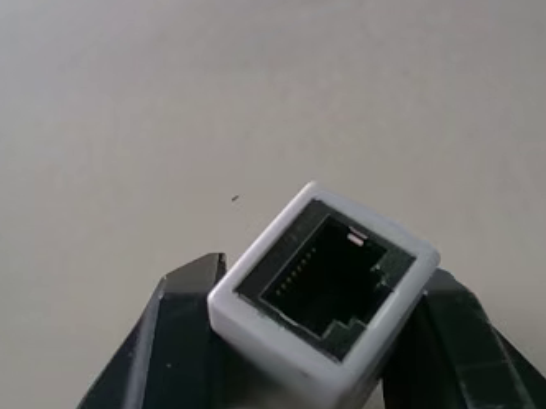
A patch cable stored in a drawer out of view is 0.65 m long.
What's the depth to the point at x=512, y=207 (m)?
Estimated at 0.120 metres.
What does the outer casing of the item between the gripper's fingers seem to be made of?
It seems to be made of smooth, hard plastic.
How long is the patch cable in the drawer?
0.65 m
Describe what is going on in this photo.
A white, rectangular connector with a dark network-style socket sits between two black gripper fingers at the bottom of the view. Small contacts can be seen inside the socket. The background is plain and pale, with one tiny dark speck on it.
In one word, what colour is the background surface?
Grey
